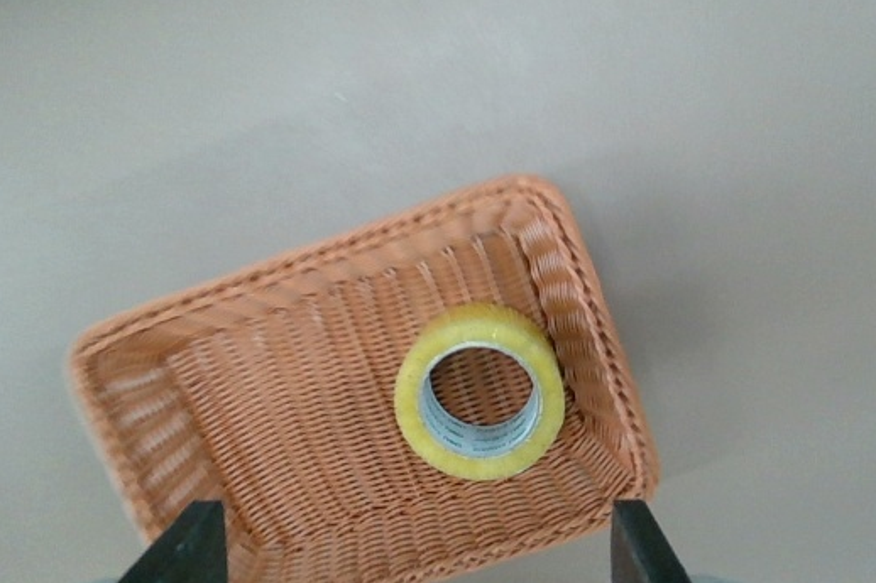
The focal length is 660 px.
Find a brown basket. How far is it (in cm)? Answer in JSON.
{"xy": [240, 391], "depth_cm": 48.0}
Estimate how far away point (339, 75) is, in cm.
44.5
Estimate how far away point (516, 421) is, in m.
0.47
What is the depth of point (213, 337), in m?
0.47
